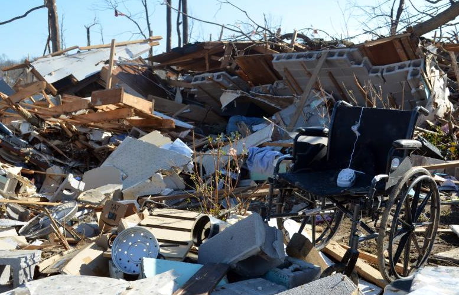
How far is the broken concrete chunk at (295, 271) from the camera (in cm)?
337.1
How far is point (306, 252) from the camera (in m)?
3.701
